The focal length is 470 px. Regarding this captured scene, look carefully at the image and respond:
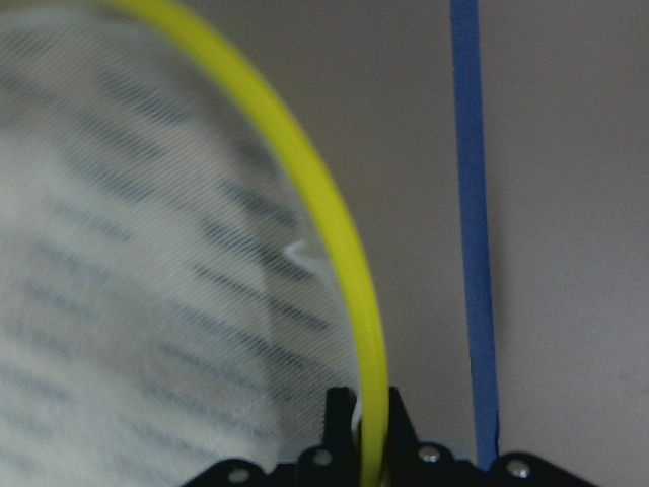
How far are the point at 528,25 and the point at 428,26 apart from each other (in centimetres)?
3.7

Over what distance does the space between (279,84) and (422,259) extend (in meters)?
0.084

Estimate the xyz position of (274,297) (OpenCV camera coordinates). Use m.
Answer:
(-0.020, 0.020, 0.163)

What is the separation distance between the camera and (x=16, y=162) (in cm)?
16.3

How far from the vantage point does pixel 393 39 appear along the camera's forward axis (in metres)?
0.170

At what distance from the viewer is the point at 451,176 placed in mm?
175

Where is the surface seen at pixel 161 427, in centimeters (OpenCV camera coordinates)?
(-6.3, 7.0, 17.4)

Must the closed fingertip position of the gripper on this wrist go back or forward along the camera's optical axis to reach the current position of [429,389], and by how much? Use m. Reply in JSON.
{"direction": "forward", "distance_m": 0.022}

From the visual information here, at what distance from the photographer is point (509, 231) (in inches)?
6.94

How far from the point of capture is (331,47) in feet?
0.560

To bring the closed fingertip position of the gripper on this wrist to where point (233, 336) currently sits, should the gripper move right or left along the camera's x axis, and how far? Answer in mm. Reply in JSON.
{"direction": "left", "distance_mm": 46}

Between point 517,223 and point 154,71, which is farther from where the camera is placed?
point 517,223

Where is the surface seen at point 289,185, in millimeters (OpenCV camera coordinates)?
(-14, -19, 157)

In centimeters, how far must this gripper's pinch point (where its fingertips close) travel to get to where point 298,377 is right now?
2.5

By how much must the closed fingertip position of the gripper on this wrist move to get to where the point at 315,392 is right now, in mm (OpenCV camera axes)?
(-16, -8, 2)

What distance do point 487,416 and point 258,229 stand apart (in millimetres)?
114

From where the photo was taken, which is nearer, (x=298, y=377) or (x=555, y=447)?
(x=298, y=377)

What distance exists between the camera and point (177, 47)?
0.152 meters

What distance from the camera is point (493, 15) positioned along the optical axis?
17.0cm

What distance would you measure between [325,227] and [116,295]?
0.086 m

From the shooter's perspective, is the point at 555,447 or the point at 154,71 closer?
the point at 154,71

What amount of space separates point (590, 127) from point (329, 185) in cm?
10.4

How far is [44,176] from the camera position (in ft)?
0.542

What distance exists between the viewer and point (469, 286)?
178 millimetres

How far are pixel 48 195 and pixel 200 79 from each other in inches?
2.72
